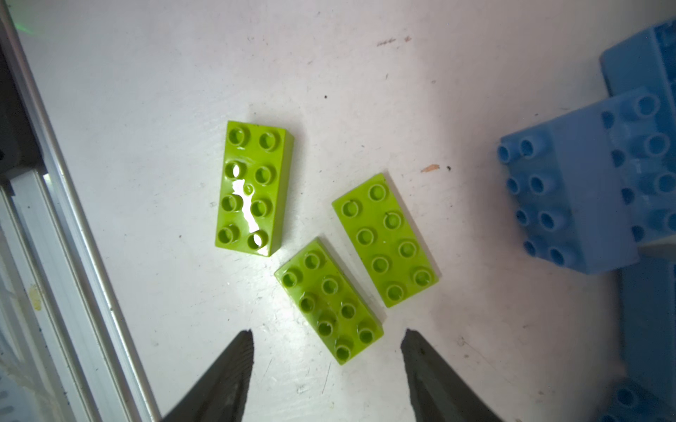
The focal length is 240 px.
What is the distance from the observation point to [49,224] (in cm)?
15.8

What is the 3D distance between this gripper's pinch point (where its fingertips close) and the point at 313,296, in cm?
3.8

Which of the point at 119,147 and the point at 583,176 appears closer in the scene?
the point at 583,176

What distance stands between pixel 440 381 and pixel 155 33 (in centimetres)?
21.2

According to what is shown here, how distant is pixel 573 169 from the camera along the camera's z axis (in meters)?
0.096

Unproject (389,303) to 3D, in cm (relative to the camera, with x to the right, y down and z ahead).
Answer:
(3.5, 4.8, 12.9)

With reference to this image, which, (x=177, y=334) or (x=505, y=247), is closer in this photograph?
(x=505, y=247)

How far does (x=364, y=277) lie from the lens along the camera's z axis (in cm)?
14.1

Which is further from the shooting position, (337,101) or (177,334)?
(177,334)

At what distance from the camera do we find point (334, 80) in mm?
134

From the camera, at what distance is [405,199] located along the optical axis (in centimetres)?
13.5

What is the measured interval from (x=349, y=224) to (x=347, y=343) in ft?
0.204

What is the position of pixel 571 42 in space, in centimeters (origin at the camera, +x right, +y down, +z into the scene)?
(12.6, -8.0, 12.0)

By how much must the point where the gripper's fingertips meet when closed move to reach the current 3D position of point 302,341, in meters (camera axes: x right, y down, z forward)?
(-0.013, 0.026, 0.053)

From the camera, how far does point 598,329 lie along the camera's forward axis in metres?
0.129

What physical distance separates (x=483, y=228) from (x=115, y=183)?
22.5 centimetres

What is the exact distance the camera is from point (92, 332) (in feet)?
0.529

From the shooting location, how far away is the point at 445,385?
0.065 metres

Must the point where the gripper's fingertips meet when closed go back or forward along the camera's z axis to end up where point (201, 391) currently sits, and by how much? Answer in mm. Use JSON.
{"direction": "back", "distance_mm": 30}

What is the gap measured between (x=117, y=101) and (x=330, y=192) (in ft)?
0.472

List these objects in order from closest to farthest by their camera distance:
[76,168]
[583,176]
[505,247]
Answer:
1. [583,176]
2. [505,247]
3. [76,168]

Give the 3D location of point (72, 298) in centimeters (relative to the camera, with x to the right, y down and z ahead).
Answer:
(-17.2, 5.6, 16.1)

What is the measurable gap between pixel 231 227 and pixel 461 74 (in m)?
0.144

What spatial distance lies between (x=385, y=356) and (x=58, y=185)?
23.4 cm

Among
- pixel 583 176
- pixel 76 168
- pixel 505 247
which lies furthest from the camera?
pixel 76 168

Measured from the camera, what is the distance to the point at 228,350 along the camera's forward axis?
8.0cm

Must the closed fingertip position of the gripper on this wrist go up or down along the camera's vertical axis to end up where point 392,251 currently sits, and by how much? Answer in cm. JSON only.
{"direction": "up", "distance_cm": 2.9}
